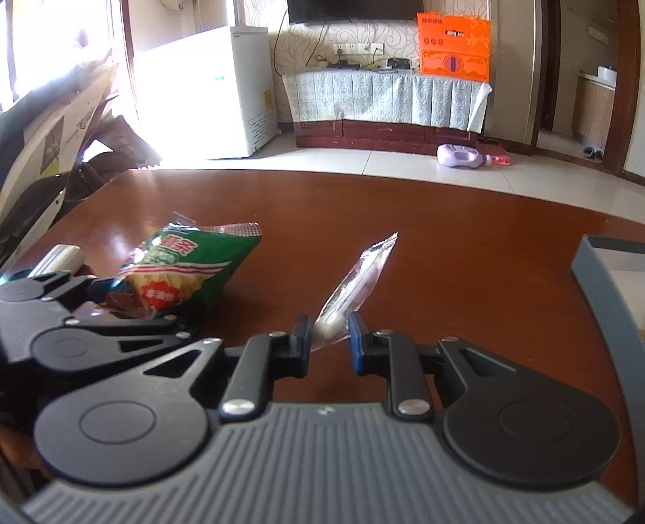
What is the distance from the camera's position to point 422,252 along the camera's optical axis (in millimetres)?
302

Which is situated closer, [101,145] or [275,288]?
[275,288]

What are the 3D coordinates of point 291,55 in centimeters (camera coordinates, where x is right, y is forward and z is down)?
(-30.6, 211.7, -161.6)

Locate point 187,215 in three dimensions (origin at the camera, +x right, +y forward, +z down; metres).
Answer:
(-0.207, 0.406, -0.049)

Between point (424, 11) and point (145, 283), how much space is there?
2.411 metres

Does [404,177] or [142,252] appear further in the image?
[404,177]

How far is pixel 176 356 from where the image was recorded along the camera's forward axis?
0.245 ft

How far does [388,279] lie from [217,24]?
9.598ft

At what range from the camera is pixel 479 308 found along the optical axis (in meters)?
0.236

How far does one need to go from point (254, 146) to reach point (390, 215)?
1.954 m

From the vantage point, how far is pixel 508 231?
0.321 m

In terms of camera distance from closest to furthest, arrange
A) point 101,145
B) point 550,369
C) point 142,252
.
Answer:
1. point 550,369
2. point 142,252
3. point 101,145

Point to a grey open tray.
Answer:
[605,290]

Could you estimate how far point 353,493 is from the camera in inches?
1.56

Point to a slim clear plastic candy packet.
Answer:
[355, 282]

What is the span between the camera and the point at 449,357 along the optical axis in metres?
0.079

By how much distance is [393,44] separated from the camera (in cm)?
186.3

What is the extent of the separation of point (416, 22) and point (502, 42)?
66.7cm

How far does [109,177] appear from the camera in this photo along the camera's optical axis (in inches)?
43.12
